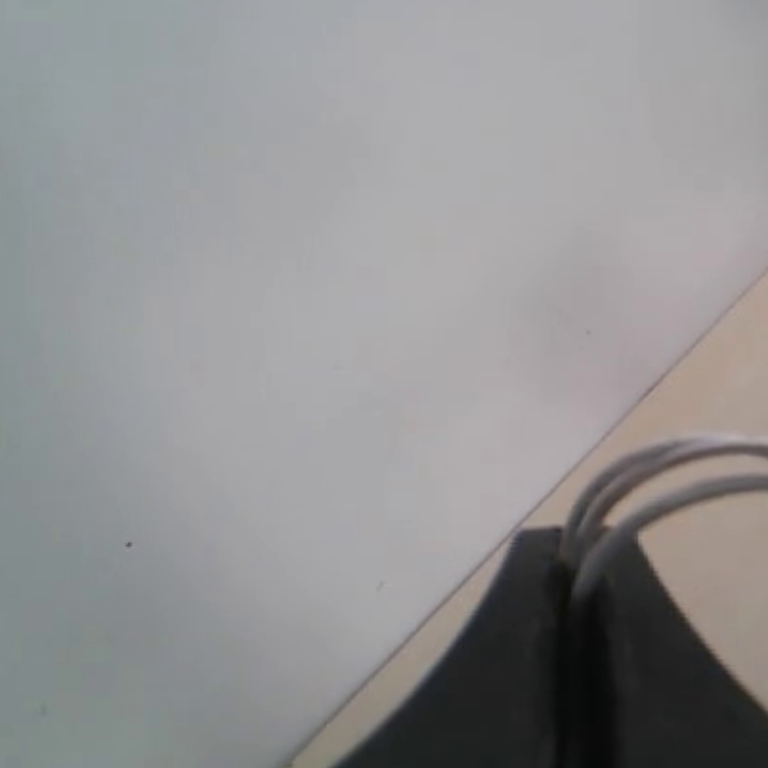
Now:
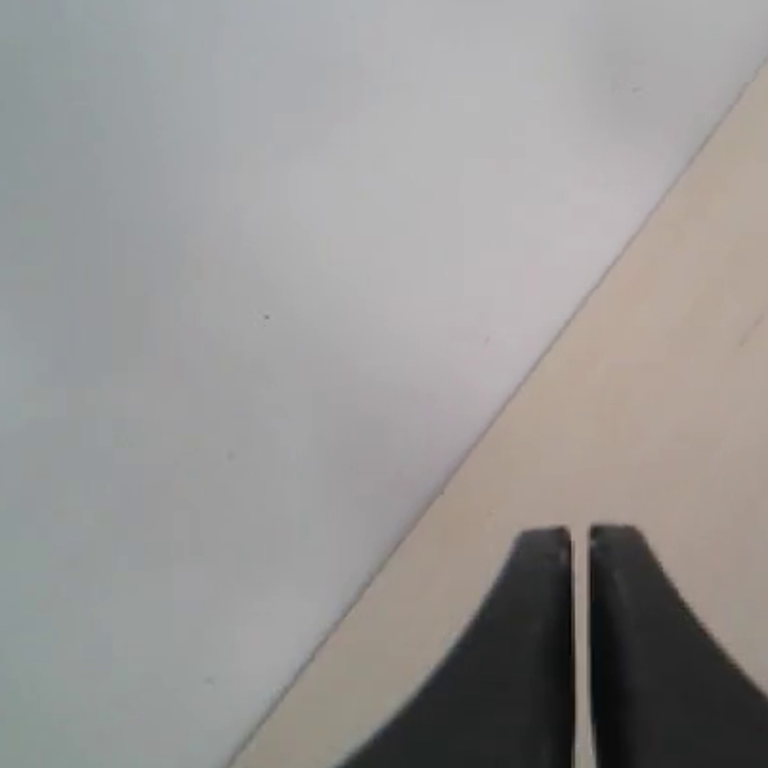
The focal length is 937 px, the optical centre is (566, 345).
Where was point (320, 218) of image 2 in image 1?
[225, 438]
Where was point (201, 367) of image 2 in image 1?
[41, 600]
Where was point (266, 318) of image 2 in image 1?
[135, 546]
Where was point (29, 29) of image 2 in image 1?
out of view
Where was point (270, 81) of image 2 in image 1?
[204, 288]
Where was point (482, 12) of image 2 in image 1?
[450, 241]
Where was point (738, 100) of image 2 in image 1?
[689, 352]
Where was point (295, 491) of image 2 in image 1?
[120, 752]
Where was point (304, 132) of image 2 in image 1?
[230, 345]
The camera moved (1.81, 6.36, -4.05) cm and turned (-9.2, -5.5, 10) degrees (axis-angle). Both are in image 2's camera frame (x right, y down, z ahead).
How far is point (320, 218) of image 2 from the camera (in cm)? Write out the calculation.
In image 1: (225, 438)
Lens distortion: small
With the camera's turn undone = (225, 438) rotated by (9.2, 5.5, -10) degrees = (333, 335)
Disparity in y = 335 − 218 = 117 px
Pixels from centre = 335 − 345 = -10 px
Depth = (focal length × move down − pixels from centre × move ahead) / disparity = (937 × 6.36 − (-10) × (-4.05)) / 117 = (5959.32 − 40.5) / 117 = 5918.82 / 117 = 50.6 cm
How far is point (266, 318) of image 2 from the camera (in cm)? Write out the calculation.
In image 1: (135, 546)
Lens distortion: small
With the camera's turn undone = (135, 546) rotated by (9.2, 5.5, -10) degrees = (275, 448)
Disparity in y = 448 − 318 = 130 px
Pixels from centre = 448 − 345 = 103 px
Depth = (focal length × move down − pixels from centre × move ahead) / disparity = (937 × 6.36 − 103 × (-4.05)) / 130 = (5959.32 − (-417.15)) / 130 = 6376.47 / 130 = 49.0 cm
